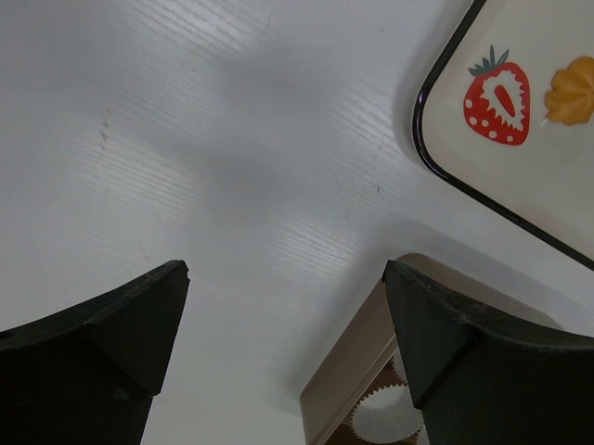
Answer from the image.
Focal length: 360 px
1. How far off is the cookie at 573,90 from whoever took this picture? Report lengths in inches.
9.5 in.
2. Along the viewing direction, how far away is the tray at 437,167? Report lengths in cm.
23.7 cm.
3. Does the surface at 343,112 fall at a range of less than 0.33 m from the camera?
Yes.
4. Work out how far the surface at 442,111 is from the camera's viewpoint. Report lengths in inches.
9.3 in.
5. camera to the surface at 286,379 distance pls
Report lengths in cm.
31.7 cm.
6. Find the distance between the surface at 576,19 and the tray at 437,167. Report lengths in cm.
12.3 cm.
